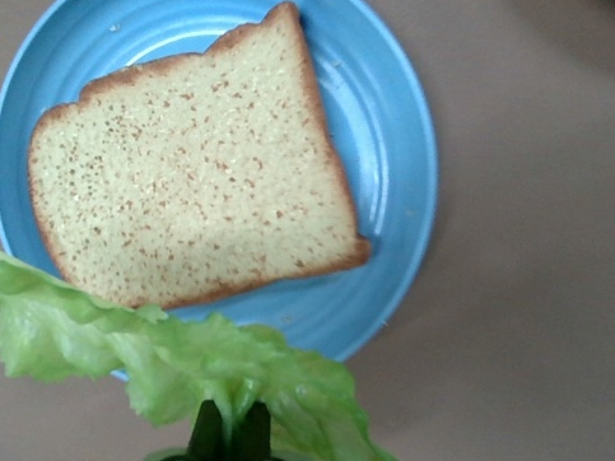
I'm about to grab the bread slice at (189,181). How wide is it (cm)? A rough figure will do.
14
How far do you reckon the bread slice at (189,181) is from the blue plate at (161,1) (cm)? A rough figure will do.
8
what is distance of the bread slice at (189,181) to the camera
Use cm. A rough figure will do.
22
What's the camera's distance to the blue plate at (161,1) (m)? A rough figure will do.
0.22
